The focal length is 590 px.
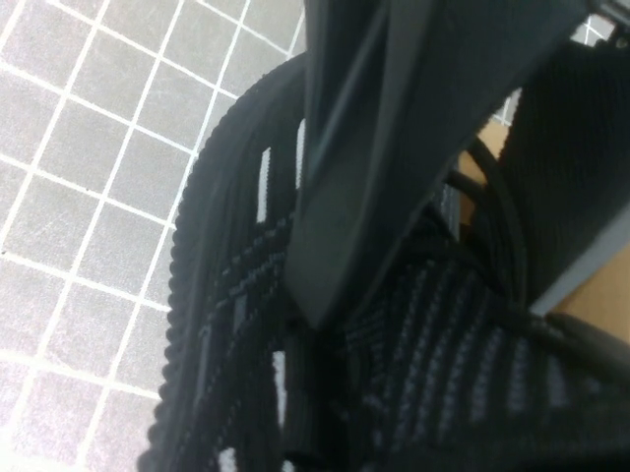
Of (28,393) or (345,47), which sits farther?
(28,393)

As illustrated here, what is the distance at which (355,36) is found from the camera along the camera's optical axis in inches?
3.01

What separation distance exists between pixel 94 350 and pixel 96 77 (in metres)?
0.157

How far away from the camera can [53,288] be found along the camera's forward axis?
32.0 centimetres

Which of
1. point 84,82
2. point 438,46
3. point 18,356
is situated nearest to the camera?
point 438,46

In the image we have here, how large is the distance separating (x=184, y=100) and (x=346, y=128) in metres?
0.306

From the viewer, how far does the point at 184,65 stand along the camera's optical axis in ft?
1.225

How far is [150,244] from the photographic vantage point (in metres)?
0.348

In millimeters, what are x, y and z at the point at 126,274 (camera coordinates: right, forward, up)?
(-103, 339, -18)

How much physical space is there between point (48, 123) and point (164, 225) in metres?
0.084

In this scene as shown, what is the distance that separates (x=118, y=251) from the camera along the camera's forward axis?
0.339 metres

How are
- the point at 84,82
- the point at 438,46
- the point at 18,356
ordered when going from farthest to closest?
the point at 84,82
the point at 18,356
the point at 438,46

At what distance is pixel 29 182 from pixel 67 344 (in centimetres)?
9.0

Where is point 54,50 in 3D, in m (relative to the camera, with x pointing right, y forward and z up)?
(-0.142, 0.337, 0.108)

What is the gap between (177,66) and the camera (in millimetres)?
371

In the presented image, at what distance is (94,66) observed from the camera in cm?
34.7

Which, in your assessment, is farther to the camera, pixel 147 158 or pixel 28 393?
pixel 147 158

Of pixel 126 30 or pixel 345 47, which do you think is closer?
pixel 345 47

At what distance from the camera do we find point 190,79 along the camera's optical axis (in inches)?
14.73

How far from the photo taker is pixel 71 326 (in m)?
0.322

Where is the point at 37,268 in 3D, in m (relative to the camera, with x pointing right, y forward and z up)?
(-0.143, 0.318, -0.014)
